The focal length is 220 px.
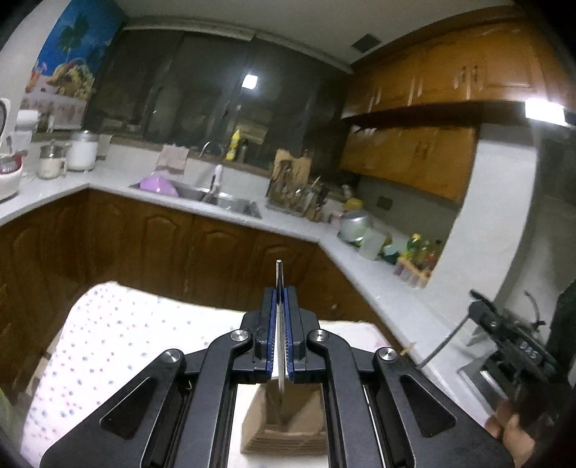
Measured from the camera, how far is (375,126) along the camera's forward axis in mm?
1365

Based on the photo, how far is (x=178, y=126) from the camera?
1523 millimetres

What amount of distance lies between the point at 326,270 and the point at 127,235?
1127mm

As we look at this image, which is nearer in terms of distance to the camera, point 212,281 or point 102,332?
point 102,332

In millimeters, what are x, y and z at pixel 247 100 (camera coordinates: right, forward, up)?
(-239, 1564, 1115)

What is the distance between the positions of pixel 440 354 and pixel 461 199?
2.073 ft

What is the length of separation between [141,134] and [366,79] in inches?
73.98

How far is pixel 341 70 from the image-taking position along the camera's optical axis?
1542 mm

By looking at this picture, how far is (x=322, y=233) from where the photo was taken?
1.405 metres

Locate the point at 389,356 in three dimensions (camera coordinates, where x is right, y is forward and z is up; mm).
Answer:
(40, 63, -42)

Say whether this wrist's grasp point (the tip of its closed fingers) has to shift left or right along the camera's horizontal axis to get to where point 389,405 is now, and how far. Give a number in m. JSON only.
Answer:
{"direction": "right", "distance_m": 0.034}

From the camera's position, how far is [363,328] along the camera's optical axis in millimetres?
594

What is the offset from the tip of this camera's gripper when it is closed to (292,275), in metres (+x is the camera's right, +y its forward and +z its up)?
(0.096, 1.208, -0.204)

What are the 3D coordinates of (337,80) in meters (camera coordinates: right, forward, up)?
(0.549, 1.595, 1.408)

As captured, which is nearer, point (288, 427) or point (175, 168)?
point (288, 427)

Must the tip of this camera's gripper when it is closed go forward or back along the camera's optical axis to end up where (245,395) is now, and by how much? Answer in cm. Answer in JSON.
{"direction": "forward", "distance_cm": 18.5}

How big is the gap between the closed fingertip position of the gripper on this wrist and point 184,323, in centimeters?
39.0

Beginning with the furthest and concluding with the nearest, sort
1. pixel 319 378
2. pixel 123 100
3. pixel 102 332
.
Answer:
pixel 123 100 > pixel 102 332 > pixel 319 378

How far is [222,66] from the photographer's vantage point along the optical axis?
1415 mm

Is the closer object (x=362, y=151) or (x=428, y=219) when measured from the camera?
(x=428, y=219)

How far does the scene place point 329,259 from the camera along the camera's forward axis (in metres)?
1.115

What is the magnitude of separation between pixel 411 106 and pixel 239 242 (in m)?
1.213

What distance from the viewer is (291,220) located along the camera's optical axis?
1.470m

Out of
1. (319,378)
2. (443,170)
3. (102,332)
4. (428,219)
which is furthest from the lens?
(428,219)

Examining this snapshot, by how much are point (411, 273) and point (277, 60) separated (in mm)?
1892

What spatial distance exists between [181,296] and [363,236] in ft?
3.740

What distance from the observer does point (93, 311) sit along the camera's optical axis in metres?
0.331
